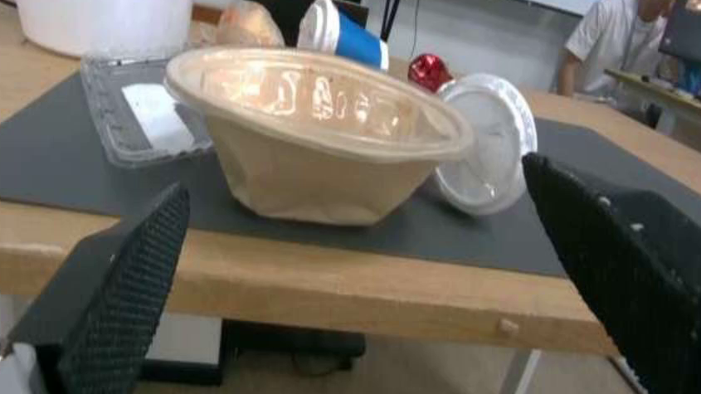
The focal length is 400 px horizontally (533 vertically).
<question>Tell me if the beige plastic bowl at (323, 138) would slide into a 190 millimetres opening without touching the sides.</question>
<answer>Yep.</answer>
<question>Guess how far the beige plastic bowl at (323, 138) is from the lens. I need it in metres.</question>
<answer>0.198 metres.</answer>
